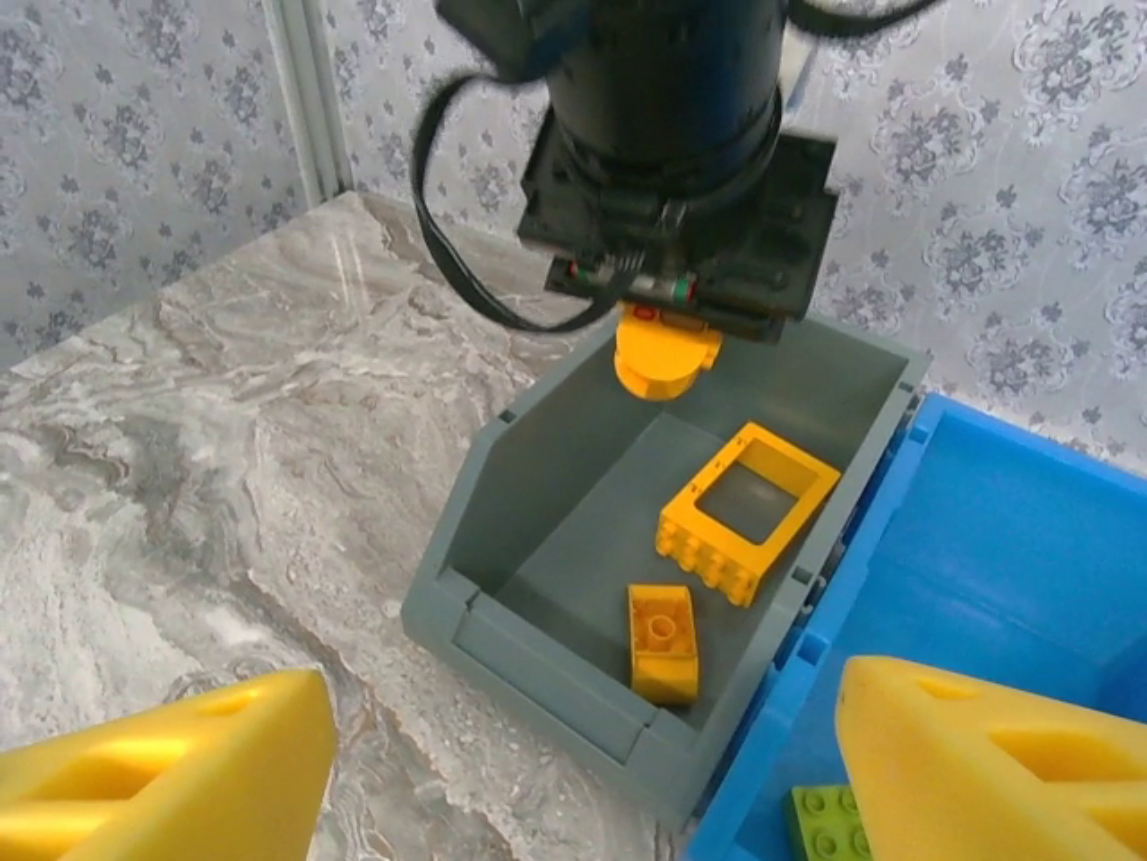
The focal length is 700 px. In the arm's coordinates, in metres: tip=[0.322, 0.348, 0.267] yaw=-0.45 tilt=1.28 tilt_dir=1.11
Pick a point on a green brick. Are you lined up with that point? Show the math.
Green brick: at (827, 833)
Spot straight below the gripper: below the image
Error right in the image ≈ 0.106 m
Error up in the image ≈ 0.052 m
Image right, in the arm's axes = (cos(yaw), sin(yaw)) = (cos(-0.45), sin(-0.45)) = (0.900, -0.435)
Image up, in the arm's axes = (-sin(yaw), cos(yaw)) = (0.435, 0.900)
Move = error right · image right + error up · image up = 0.106 · (0.900, -0.435) + 0.052 · (0.435, 0.900) = (0.118, 0.001) m
Target = tip + move = (0.322, 0.348) + (0.118, 0.001) = (0.440, 0.349) m
Length of the move = √(0.118² + 0.001²) = 0.118 m
Lined up (within 0.02 m)? 0.118 ≥ 0.02, so no
